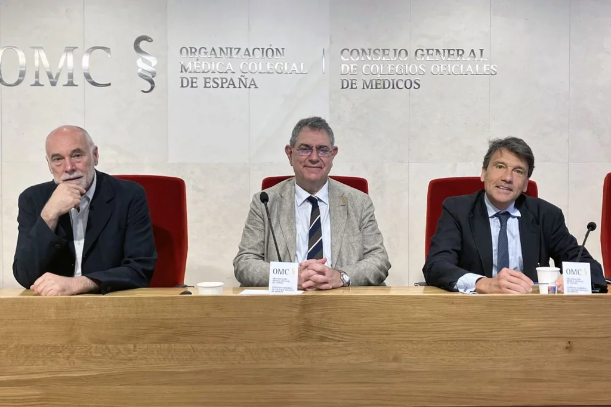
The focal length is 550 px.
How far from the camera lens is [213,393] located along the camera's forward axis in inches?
61.4

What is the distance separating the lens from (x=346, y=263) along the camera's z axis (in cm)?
255

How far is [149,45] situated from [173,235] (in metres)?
1.60

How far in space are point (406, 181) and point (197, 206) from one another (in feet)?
4.87

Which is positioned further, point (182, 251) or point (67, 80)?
point (67, 80)

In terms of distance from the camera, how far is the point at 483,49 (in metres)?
3.83

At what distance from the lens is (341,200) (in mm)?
2682

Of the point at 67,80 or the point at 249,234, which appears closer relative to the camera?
the point at 249,234

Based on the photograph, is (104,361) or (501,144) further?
(501,144)

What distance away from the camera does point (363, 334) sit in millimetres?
1604

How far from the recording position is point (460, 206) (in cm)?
247

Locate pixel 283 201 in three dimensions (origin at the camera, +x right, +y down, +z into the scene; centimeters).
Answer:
(-11, -1, 266)

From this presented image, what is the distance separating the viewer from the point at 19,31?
3.71 metres

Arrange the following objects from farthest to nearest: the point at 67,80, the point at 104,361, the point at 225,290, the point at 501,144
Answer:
the point at 67,80 → the point at 501,144 → the point at 225,290 → the point at 104,361

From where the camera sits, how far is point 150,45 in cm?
376

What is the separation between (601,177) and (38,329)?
3728 millimetres

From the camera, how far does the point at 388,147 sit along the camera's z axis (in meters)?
3.85

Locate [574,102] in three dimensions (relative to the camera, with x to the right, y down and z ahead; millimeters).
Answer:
(1884, -707, 3854)

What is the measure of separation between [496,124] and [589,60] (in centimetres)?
78

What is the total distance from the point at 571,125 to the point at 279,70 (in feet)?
6.82

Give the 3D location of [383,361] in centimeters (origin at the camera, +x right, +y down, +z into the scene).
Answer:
(22, 46, 158)

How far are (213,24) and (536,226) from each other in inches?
98.6

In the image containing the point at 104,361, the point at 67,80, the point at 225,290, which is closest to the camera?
the point at 104,361
